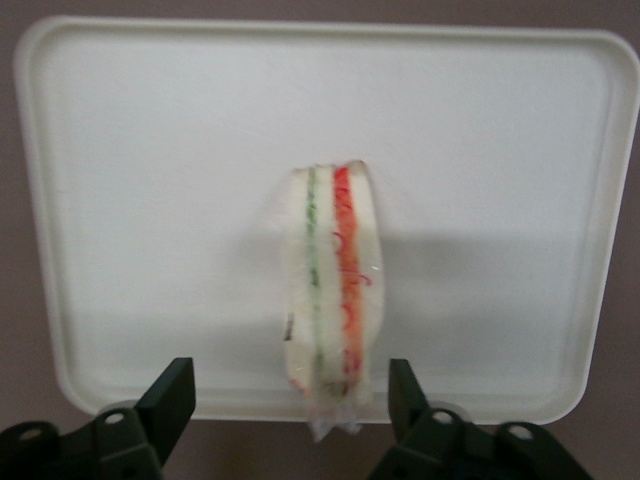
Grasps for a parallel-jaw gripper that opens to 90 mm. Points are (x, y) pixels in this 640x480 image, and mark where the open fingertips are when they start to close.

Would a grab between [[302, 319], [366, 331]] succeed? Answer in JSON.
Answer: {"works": false, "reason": "too_narrow"}

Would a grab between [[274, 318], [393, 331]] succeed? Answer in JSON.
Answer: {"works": true}

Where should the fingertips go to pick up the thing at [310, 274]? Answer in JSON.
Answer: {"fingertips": [[277, 304], [395, 312]]}

